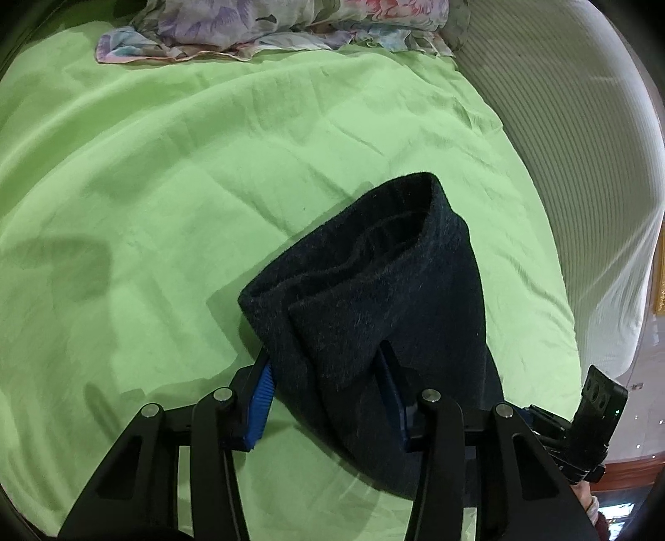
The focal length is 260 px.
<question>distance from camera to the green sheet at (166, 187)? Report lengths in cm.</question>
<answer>10.1</answer>
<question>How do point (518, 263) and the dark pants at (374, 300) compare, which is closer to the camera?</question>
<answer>dark pants at (374, 300)</answer>
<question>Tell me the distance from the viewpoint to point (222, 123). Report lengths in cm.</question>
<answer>10.9</answer>
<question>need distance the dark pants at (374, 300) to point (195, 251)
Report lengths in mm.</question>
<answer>84</answer>
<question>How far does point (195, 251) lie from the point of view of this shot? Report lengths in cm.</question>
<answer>10.9</answer>
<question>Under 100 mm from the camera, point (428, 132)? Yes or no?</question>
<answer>no</answer>
